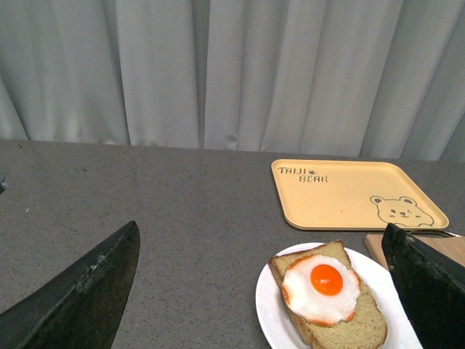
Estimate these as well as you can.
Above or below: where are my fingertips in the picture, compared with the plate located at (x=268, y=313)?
In the picture, the fingertips are above the plate located at (x=268, y=313).
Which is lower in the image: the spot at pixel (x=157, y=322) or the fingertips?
In the image, the spot at pixel (x=157, y=322) appears lower than the fingertips.
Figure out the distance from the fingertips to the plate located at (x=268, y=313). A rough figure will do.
I'd put it at 0.28 m.
